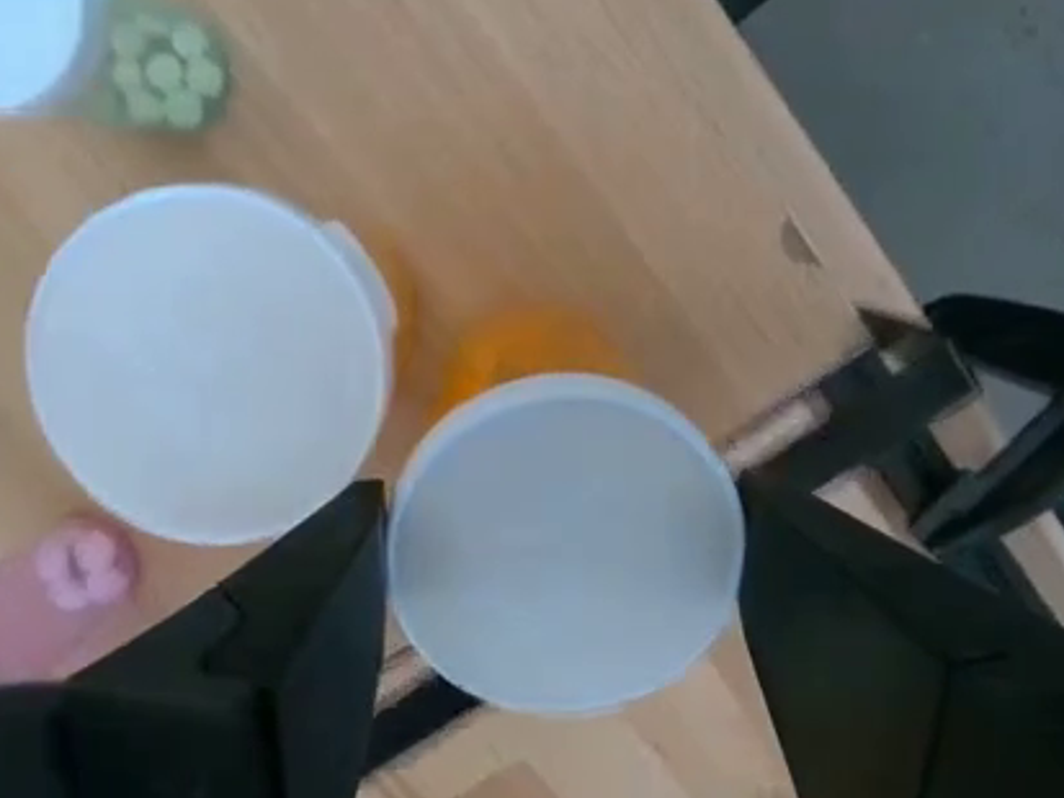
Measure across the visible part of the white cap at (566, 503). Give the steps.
Real size ~ 4.3 cm
Opposite edges: (566, 374), (566, 711)
Apparent size = 711 - 374 = 337 px
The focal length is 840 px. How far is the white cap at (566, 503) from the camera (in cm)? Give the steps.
Distance from the camera = focal length * real size / apparent size = 840 * 4.3 / 337 = 10.7 cm
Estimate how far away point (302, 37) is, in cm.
29.3
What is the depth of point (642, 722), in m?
0.34
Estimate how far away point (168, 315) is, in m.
0.10
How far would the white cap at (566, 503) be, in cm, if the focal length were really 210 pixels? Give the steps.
Distance from the camera = focal length * real size / apparent size = 210 * 4.3 / 337 = 2.7 cm
